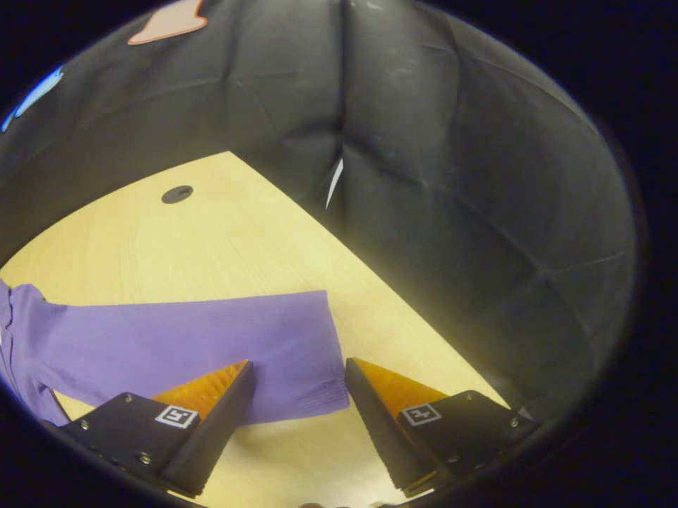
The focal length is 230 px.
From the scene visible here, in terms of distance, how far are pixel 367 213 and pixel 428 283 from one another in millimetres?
262

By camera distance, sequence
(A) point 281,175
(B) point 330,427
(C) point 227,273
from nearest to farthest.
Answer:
(B) point 330,427, (C) point 227,273, (A) point 281,175

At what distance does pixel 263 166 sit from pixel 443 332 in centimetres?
71.4

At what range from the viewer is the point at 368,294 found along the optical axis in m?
0.190

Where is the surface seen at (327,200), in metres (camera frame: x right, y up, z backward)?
(-0.033, 0.192, -0.697)

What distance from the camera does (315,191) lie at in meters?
0.657

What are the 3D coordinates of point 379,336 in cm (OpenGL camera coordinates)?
(3.3, -7.1, -16.3)

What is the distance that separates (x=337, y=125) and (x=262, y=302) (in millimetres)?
573

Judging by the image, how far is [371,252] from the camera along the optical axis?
2.105 feet

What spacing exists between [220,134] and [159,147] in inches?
5.96

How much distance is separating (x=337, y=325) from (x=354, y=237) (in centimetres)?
51.3

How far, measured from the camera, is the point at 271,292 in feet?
0.582

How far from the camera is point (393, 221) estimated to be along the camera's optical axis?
1.820 ft

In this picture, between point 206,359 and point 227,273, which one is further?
point 227,273

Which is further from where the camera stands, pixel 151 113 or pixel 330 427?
pixel 151 113

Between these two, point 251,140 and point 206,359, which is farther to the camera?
point 251,140

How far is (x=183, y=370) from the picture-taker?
11.0 cm

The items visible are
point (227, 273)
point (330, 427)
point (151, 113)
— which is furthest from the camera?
point (151, 113)

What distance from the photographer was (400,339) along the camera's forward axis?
163mm

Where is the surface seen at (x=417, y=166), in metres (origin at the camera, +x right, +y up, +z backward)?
(0.176, 0.211, -0.437)

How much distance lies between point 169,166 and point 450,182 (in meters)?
0.604

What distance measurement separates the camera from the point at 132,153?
11.67 inches

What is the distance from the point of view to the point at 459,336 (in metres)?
0.555
